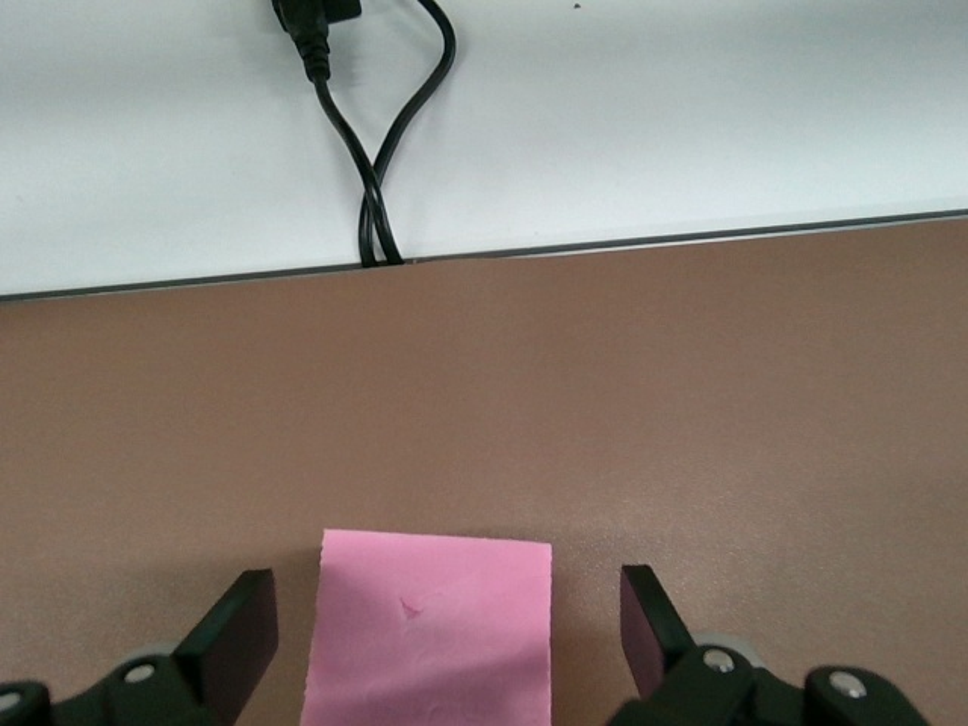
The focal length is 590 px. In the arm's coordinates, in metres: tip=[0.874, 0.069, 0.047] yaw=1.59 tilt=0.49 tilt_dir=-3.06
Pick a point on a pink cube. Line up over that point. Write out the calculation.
Pink cube: pixel (430, 634)
Spot straight below the gripper: (449, 578)
Gap right in the picture ≈ -0.004 m
Gap up in the picture ≈ -0.014 m
Picture right, in the arm's axes = (cos(yaw), sin(yaw)) = (cos(1.59), sin(1.59)) = (-0.019, 1.000)
Picture up, in the arm's axes = (-sin(yaw), cos(yaw)) = (-1.000, -0.019)
Move = gap right × picture right + gap up × picture up = -0.004 × (-0.019, 1.000) + (-0.014) × (-1.000, -0.019) = (0.014, -0.004) m
New position = tip + move = (0.874, 0.069) + (0.014, -0.004) = (0.888, 0.065) m
Distance to move = √(0.014² + (-0.004)²) = 0.015 m
Lined up to begin with (within 0.02 m)? 0.015 < 0.02, so yes
